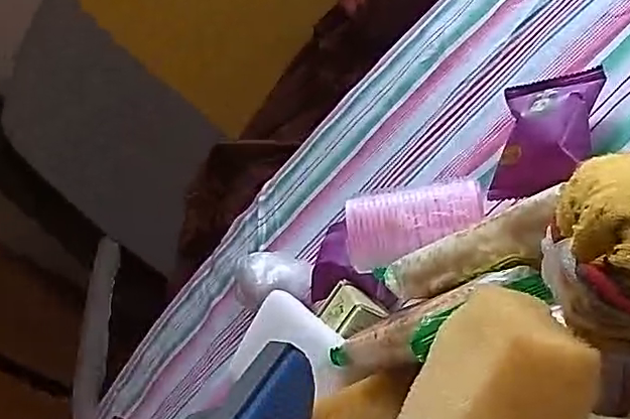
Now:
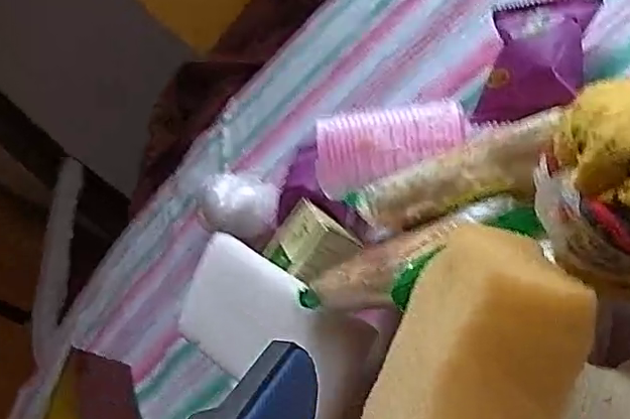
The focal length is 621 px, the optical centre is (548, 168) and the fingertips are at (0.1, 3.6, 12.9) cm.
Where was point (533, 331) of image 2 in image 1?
[539, 378]
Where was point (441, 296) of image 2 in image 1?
[457, 348]
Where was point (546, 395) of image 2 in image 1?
out of view
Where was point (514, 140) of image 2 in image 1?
[525, 213]
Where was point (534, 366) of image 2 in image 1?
[539, 409]
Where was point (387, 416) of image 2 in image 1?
out of view
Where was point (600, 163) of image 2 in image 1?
[592, 231]
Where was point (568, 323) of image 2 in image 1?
[571, 371]
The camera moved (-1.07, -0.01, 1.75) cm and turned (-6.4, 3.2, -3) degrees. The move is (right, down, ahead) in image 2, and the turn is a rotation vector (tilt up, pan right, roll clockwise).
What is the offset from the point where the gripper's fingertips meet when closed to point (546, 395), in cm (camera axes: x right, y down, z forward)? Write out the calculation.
In image 1: out of view, so can't triangulate
Depth ≈ 13.8 cm
Right of the camera ≈ 0.0 cm
Down from the camera ≈ 5.3 cm
From the fingertips = (right, down, depth) - fingertips = (0.0, 5.3, 13.8) - (0.1, 3.6, 12.9) = (-0.1, 1.7, 0.9) cm
Would closing now pinch that exact spot? no
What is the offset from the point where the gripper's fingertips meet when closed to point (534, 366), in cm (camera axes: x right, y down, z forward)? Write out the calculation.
In image 1: (539, 409)
Lens distortion: noticeable, but triangulation still works here
Without the rotation = (539, 409) rotated by (6.4, -3.2, 3) degrees = (495, 331)
Shift in x = 495 - 534 = -39 px
Pixels from centre = 495 - 548 = -53 px
Depth = (focal length · move right - pixels from centre · move ahead) / shift = (621 · (-1.07) - (-53) · 1.75) / (-39) = (-664.47 - (-92.75)) / (-39) = -571.72 / (-39) = 14.7 cm
Right of the camera = (x - centre x) · depth / focal length = (534 - 548) · 14.7 / 621 = -0.3 cm
Down from the camera = (y - centre y) · depth / focal length = (366 - 168) · 14.7 / 621 = 4.7 cm
From the fingertips = (right, down, depth) - fingertips = (-0.3, 4.7, 14.7) - (0.1, 3.6, 12.9) = (-0.4, 1.1, 1.8) cm
Would closing now pinch that exact spot? maybe
